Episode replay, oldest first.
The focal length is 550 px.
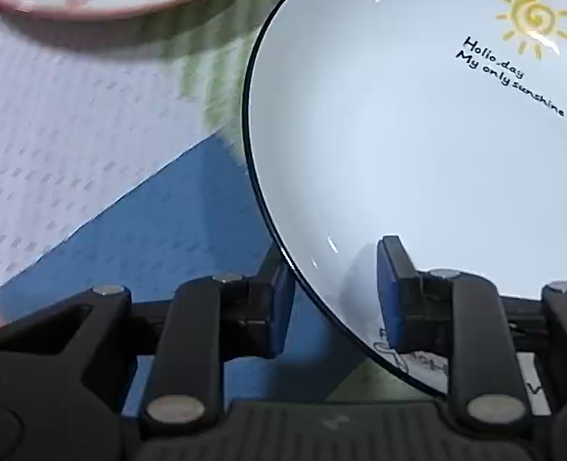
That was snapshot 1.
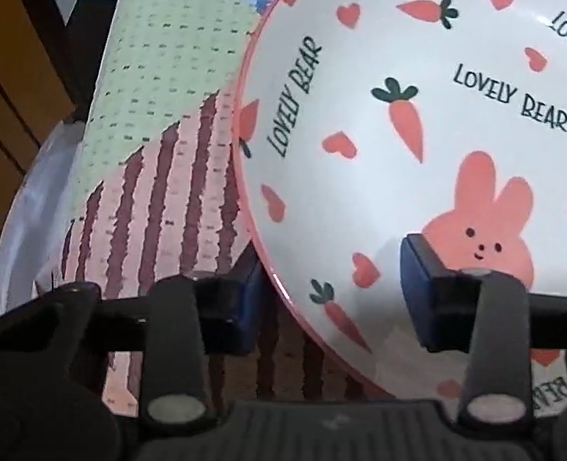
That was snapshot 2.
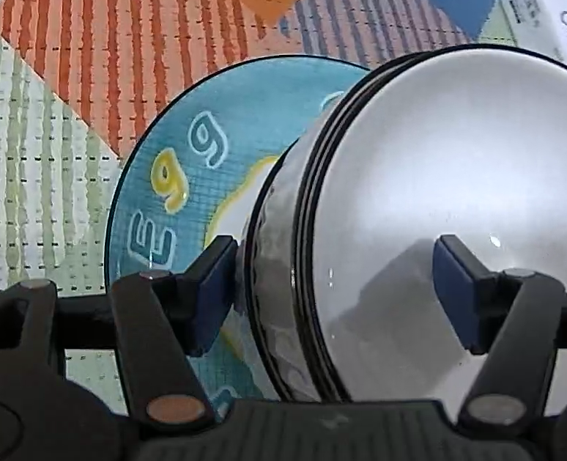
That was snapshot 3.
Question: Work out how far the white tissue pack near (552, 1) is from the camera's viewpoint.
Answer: 35.0 centimeters

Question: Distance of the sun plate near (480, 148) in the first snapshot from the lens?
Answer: 19.2 centimeters

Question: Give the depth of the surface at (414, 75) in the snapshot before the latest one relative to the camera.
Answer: 19.8 centimeters

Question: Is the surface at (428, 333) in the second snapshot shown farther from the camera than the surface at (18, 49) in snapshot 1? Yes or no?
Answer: no

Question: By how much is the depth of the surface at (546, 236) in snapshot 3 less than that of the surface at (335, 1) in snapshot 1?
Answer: 3.1 centimeters

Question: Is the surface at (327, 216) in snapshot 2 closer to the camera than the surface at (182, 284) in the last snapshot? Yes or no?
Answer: no

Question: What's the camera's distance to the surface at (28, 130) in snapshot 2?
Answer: 44.5 centimeters

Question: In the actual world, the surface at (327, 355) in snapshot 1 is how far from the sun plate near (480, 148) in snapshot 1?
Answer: 10.5 centimeters

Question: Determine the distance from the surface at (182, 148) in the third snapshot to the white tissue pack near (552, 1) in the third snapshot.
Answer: 30.6 centimeters

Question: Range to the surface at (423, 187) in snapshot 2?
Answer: 18.5 centimeters

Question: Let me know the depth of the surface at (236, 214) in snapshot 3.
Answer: 24.4 centimeters

